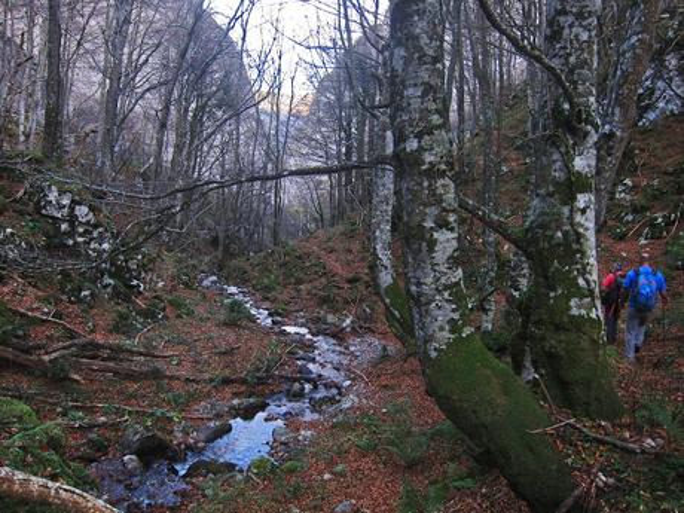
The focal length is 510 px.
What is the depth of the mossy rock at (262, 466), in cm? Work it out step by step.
Opposite edges: (249, 471), (275, 461)
True size ≈ 37.2 cm
Size in the image = √((275 − 249)² + (471 − 461)²) = 28 px
Depth = focal length × true size ÷ size in the image = 510 × 37.2 ÷ 28 = 677.6 cm
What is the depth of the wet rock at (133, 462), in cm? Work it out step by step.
Opposite edges: (122, 463), (142, 463)
True size ≈ 26.4 cm
Size in the image = 142 − 122 = 20 px
Depth = focal length × true size ÷ size in the image = 510 × 26.4 ÷ 20 = 673.2 cm
